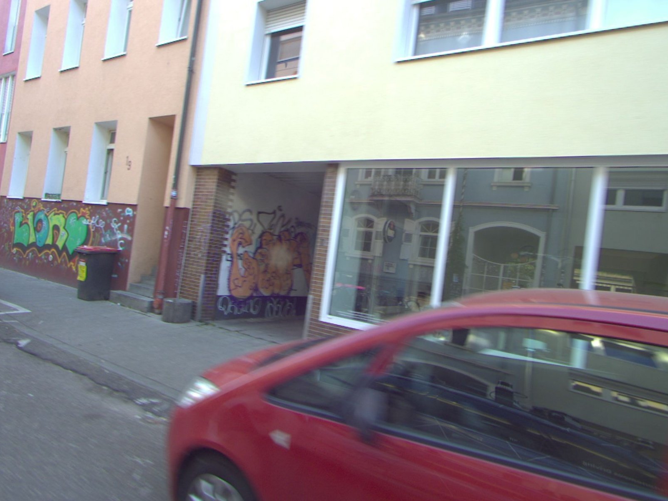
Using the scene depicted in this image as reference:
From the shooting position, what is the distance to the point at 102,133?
32.3 feet

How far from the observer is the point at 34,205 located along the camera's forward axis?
1082 centimetres

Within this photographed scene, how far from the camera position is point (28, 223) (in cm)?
1089

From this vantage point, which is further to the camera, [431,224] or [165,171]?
[431,224]

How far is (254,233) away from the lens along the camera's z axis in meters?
8.58

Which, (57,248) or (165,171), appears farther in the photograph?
(57,248)

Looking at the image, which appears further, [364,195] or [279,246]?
[279,246]

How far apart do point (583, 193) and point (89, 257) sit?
9.23 meters

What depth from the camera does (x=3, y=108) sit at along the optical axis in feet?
43.2

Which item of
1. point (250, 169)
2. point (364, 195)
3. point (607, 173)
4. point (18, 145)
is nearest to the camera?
point (607, 173)

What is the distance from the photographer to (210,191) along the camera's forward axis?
764cm

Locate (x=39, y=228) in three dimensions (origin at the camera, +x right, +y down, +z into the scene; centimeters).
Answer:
(-766, -56, 1060)

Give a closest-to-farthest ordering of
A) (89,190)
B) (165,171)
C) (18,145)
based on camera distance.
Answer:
1. (165,171)
2. (89,190)
3. (18,145)

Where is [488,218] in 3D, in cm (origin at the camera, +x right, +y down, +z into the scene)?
(390, -78, 1049)

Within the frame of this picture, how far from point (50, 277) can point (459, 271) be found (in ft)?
33.7

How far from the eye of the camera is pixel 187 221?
7.83 meters

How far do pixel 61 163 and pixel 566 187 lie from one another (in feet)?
39.0

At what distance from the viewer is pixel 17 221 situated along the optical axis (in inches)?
443

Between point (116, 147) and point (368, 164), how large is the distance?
613 cm

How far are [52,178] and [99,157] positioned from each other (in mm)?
2100

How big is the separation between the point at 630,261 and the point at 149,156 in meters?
10.5

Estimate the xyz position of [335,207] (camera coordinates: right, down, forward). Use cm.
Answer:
(3, -62, 625)

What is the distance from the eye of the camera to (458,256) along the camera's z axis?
1081 centimetres
